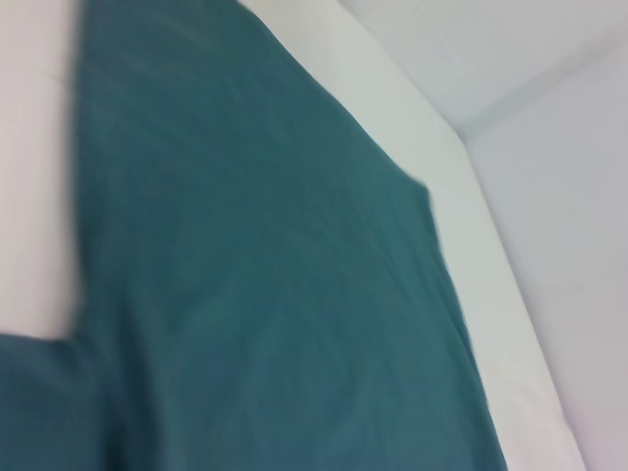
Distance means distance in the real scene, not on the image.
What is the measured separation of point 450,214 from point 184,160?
1.914 feet

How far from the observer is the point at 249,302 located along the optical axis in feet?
1.292

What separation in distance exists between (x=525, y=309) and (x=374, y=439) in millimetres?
665

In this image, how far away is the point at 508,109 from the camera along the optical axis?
119.9 centimetres

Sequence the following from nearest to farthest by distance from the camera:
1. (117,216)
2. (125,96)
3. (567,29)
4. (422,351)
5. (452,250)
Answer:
(117,216) < (125,96) < (422,351) < (452,250) < (567,29)

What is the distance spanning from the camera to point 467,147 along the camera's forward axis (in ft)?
4.059

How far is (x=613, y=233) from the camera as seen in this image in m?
0.987

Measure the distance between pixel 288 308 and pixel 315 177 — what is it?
18.3 cm

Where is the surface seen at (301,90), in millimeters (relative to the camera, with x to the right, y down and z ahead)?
(-6, -160, 644)

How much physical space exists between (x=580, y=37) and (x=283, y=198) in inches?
33.70

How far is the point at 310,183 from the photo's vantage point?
558mm

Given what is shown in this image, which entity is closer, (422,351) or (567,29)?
(422,351)

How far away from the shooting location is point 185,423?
11.78 inches

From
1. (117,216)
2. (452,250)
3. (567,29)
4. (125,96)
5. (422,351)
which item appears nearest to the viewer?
(117,216)

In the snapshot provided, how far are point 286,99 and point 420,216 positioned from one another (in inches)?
10.34

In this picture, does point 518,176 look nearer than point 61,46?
No

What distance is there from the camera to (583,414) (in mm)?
915

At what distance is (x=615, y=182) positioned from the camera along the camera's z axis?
3.332 feet

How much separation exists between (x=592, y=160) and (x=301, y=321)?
82.2 cm

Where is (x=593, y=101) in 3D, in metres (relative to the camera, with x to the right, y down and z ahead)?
(0.517, -0.249, 1.093)

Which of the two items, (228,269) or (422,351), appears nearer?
(228,269)

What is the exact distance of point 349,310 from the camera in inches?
19.73

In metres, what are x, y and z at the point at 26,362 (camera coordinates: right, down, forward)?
(-0.117, 0.052, 0.252)
